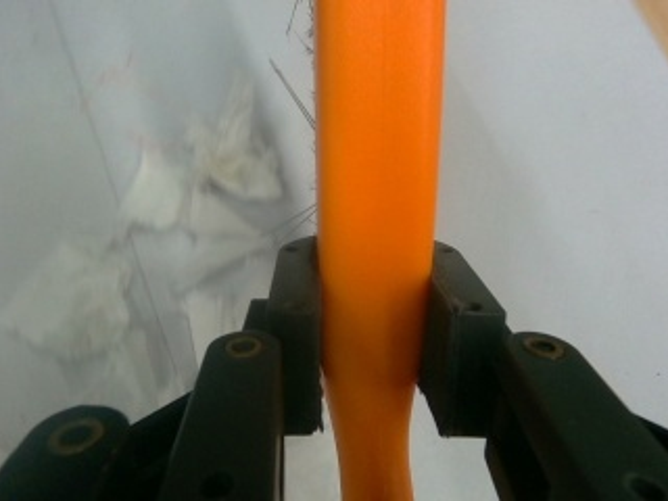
the spot at (362, 307) depth (from camera) = 87 millimetres.
range to the spot at (105, 155) = 193 millimetres.
the spot at (579, 360) range from camera = 69 millimetres.
camera range to the spot at (220, 228) = 192 millimetres.
